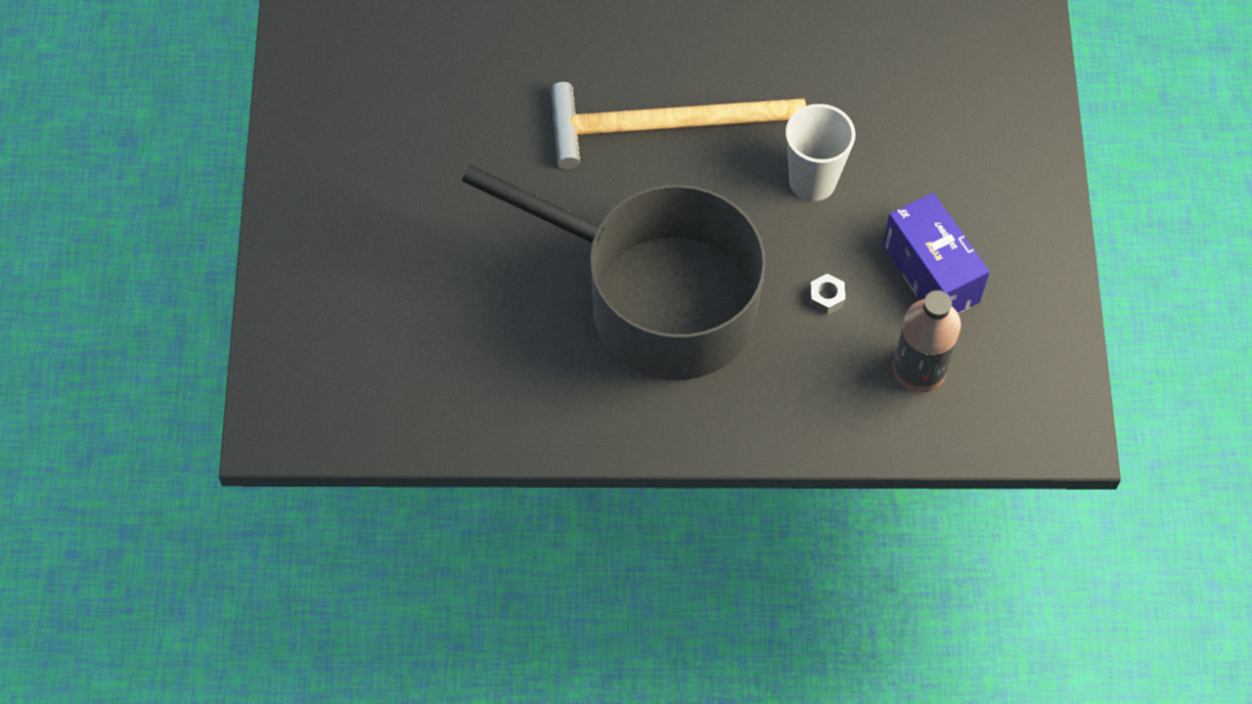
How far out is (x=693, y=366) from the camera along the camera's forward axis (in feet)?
8.711

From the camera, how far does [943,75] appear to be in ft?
9.477

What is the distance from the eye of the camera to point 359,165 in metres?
2.814

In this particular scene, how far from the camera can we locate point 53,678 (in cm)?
313.9

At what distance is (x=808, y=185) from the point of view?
2.762 metres

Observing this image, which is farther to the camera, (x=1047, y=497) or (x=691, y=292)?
(x=1047, y=497)

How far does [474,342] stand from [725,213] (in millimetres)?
331

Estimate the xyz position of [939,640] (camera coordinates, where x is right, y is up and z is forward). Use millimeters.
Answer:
(434, -400, 3184)

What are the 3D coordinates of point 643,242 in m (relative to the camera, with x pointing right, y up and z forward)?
(0.021, 0.131, 2.765)

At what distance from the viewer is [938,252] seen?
268.2 cm

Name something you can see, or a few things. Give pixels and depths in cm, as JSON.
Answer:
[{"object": "bottle", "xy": [926, 343], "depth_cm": 258.1}, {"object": "box", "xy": [934, 253], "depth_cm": 268.2}]

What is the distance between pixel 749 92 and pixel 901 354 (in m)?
0.433

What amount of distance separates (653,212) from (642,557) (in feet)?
2.264

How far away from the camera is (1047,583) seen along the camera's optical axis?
3226 millimetres

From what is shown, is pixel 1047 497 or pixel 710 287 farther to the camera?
pixel 1047 497

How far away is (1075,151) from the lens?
111.82 inches

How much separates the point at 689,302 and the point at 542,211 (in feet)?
0.712

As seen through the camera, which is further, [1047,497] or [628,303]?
[1047,497]
